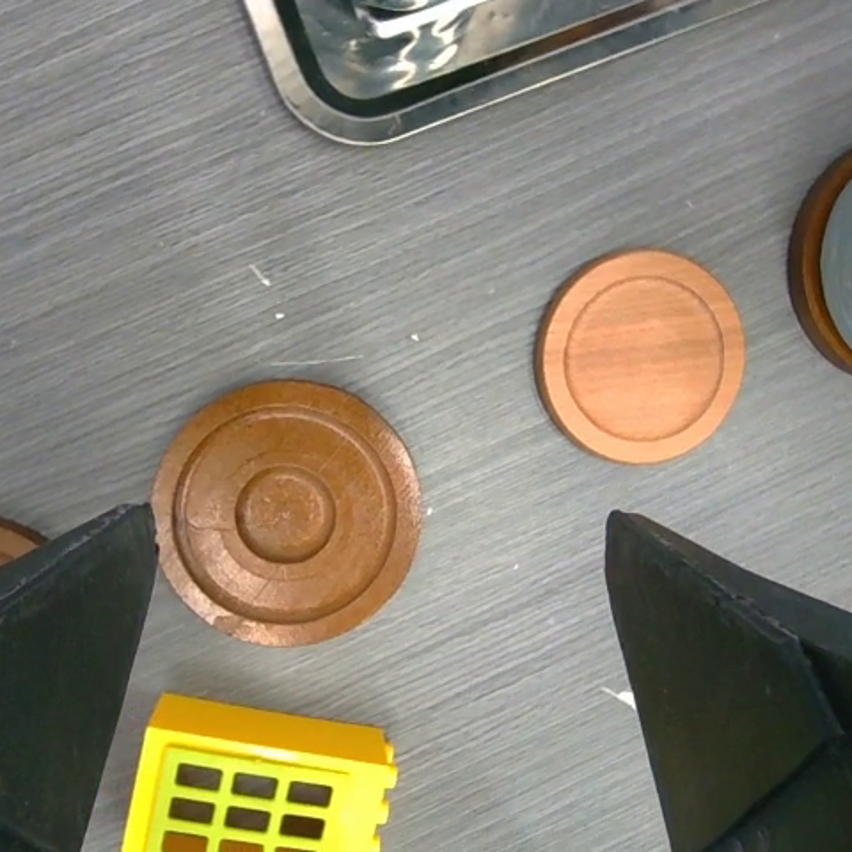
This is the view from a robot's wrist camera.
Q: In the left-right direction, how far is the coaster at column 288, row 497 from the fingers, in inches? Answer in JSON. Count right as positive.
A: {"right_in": -1.5}
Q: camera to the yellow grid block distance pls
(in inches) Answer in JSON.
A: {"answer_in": 11.9}
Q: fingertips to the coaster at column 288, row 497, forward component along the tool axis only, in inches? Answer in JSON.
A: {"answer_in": 3.9}
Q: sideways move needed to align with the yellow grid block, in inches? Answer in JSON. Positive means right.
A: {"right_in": -1.9}
